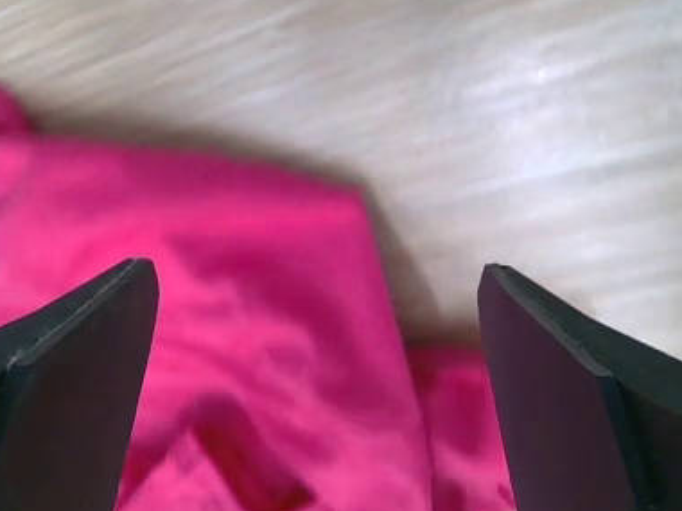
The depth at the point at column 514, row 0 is 20.1 centimeters.
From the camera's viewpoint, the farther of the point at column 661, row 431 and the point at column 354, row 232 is the point at column 354, row 232.
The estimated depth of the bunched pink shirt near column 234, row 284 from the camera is 25.9 centimeters.
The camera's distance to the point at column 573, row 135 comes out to 22.1 centimeters.
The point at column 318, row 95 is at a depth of 23.3 centimeters.
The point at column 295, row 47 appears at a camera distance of 22.5 centimeters.
